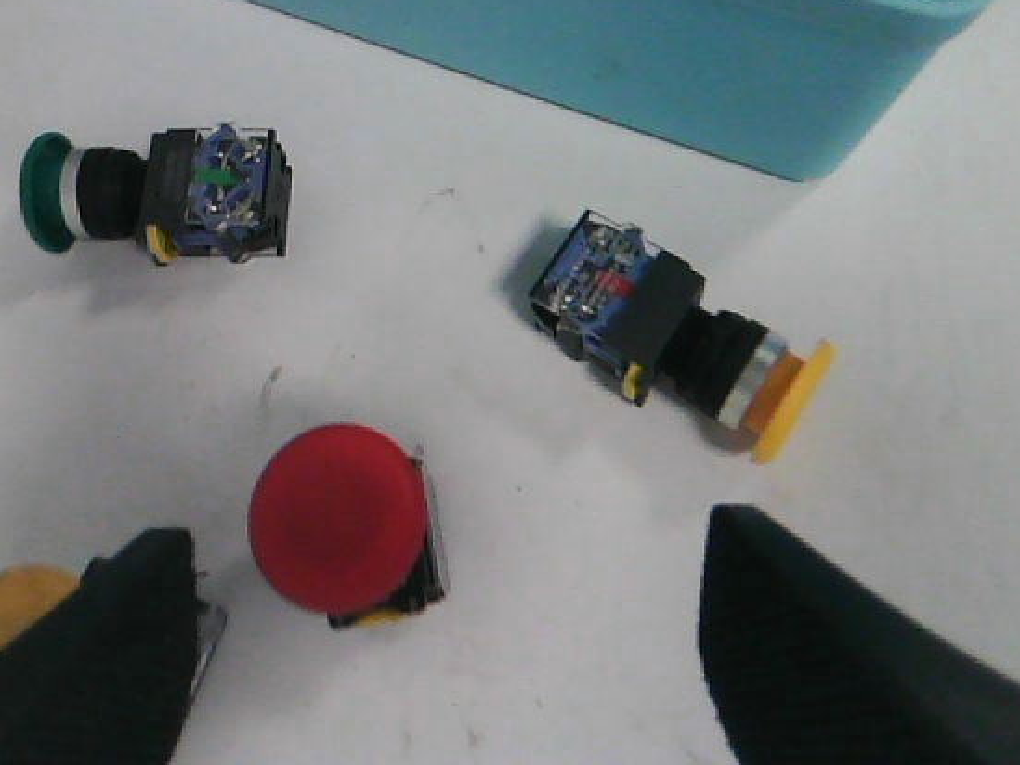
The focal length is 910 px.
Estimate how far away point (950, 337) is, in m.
0.276
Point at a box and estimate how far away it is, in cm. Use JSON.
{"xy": [744, 17], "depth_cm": 22.2}
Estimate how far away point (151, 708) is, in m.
0.090
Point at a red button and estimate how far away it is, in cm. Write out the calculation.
Location: (339, 513)
Edge pixels: (273, 584), (404, 453)
Size in pixels = sqrt((404 - 273)**2 + (584 - 453)**2) = 185 px
Real size ~ 3.9 cm
Distance from the camera = focal length * real size / size in pixels = 910 * 3.9 / 185 = 19.2 cm
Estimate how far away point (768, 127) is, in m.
0.268
